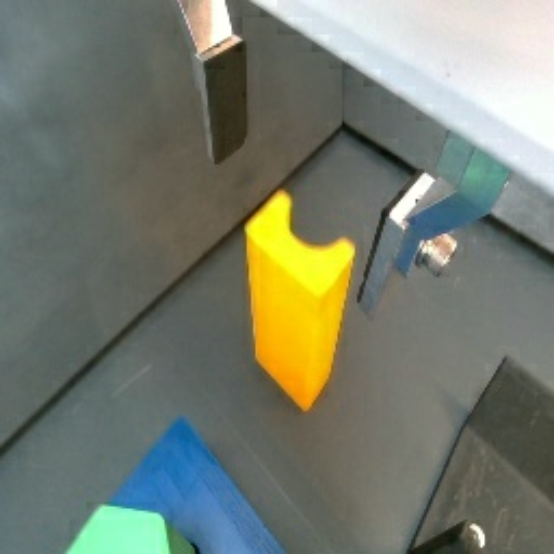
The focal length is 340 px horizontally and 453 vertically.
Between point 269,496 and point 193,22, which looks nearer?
point 193,22

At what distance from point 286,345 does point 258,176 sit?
15.2 centimetres

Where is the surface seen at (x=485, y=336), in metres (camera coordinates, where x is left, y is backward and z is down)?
(-0.161, -0.251, 0.032)

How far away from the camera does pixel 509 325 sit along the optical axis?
25.5cm

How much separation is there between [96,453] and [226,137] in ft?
0.576

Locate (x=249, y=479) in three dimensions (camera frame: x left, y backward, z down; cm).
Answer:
(1.3, -20.8, 9.3)

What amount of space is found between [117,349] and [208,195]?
4.54 inches

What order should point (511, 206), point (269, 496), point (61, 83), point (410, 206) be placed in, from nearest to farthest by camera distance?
point (410, 206) → point (269, 496) → point (61, 83) → point (511, 206)

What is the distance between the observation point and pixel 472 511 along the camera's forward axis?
0.628 feet

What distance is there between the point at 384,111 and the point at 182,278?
23.5cm

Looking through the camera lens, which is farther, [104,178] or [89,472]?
[104,178]

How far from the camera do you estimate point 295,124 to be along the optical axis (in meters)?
0.330

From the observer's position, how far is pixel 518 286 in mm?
272

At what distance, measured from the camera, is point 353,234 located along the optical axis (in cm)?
30.1

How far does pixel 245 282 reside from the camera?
279 millimetres

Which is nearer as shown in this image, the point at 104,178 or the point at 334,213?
the point at 104,178

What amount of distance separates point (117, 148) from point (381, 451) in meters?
0.241

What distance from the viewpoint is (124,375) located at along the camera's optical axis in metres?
0.242

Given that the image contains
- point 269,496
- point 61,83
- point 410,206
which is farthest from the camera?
point 61,83

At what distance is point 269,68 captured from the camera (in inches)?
12.32

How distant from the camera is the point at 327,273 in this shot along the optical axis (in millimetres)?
154

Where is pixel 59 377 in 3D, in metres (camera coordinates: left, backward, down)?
(0.143, -0.228, 0.050)

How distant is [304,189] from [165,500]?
239mm
